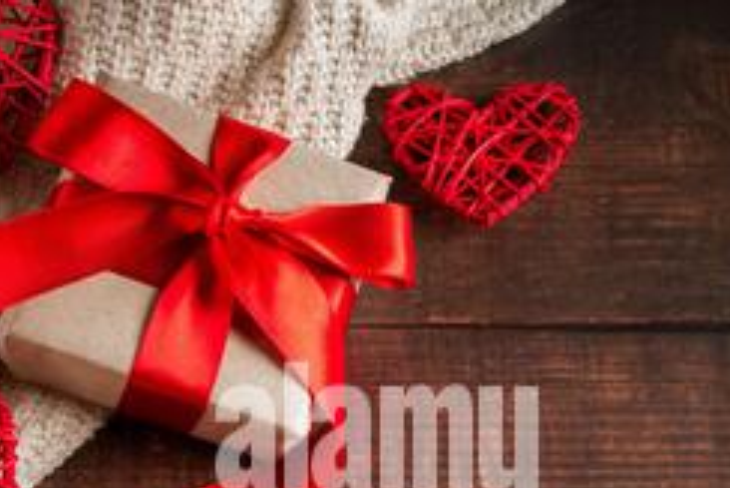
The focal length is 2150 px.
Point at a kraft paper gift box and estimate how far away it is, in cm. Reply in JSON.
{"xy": [121, 306], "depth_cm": 59.2}
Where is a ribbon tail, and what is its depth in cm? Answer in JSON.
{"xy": [312, 468], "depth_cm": 62.3}
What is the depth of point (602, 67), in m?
0.674
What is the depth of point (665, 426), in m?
0.640
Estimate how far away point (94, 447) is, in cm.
62.8
